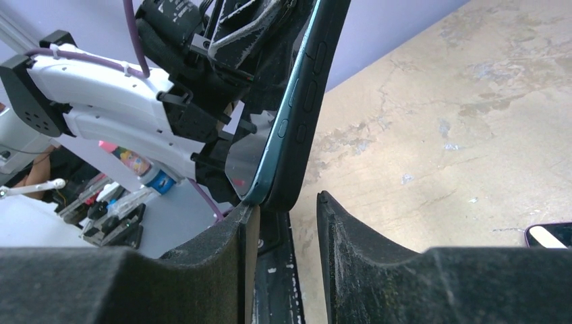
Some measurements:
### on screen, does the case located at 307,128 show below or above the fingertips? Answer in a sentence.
The case located at 307,128 appears above the fingertips in the photo.

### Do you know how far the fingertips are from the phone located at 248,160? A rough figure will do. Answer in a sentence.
I'd put it at 3 cm.

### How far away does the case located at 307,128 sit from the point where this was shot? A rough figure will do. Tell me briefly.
12 cm or so.

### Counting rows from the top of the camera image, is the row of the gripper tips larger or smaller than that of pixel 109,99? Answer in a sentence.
The row number is larger for the gripper tips.

